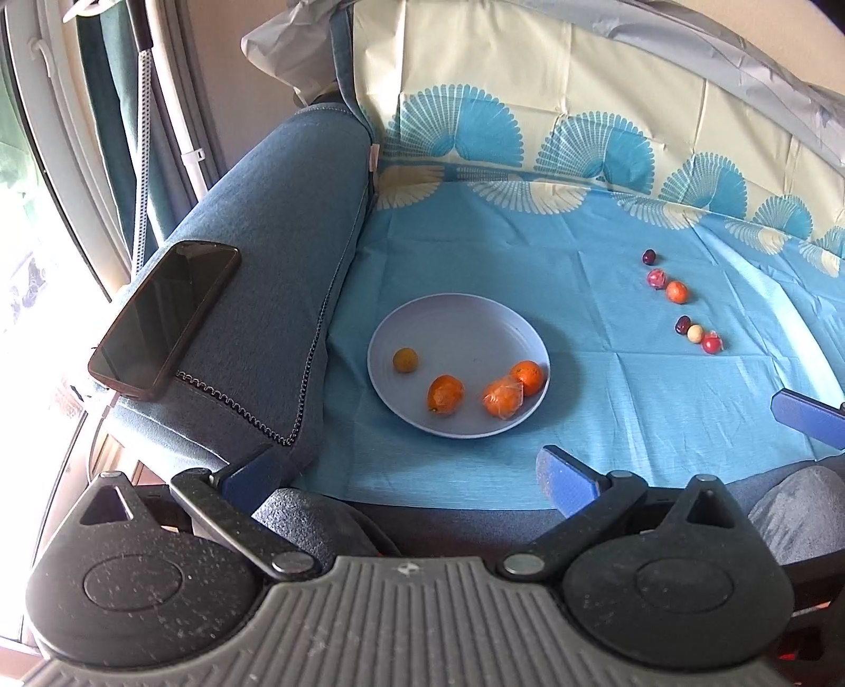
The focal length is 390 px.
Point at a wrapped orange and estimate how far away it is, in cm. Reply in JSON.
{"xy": [502, 397], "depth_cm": 37.9}
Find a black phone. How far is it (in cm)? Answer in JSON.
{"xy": [163, 316], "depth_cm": 26.8}
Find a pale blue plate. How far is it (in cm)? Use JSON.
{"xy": [465, 328], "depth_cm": 47.4}
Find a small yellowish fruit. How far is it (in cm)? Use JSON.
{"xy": [405, 361], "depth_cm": 42.9}
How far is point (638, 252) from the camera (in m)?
0.593
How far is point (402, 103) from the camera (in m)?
0.633
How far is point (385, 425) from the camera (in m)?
0.387
